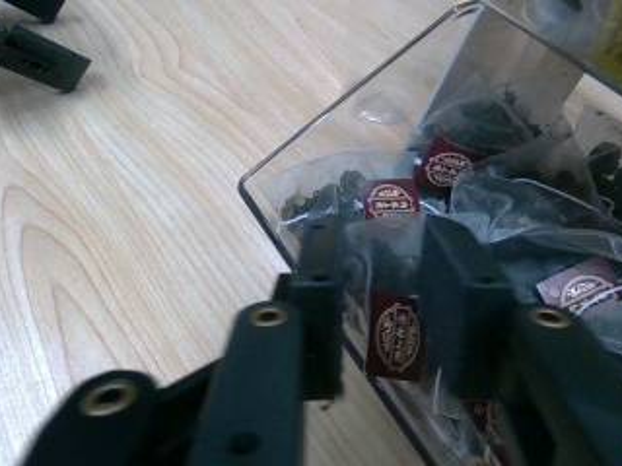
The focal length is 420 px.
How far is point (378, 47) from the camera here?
0.329 metres

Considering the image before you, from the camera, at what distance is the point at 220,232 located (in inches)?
8.46

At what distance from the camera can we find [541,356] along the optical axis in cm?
5.9

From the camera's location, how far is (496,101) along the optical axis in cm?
15.0

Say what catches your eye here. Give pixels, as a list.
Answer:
- clear box (319, 146)

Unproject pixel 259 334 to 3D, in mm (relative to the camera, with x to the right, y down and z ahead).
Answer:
(-8, 16, 68)

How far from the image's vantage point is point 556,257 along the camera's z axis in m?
0.116

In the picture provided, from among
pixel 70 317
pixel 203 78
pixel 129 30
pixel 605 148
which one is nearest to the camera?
pixel 605 148

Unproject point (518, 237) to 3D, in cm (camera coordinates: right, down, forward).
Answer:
(5.7, 0.1, 11.3)

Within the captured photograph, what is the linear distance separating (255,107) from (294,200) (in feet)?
0.491

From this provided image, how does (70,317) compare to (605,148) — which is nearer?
(605,148)

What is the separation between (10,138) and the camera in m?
0.240

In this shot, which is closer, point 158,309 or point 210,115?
point 158,309

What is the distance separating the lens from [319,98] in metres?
0.285

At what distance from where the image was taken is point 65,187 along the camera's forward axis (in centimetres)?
22.3

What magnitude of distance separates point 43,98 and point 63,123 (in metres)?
0.027

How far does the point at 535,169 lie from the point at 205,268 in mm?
146

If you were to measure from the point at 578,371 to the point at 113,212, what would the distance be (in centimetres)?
21.2
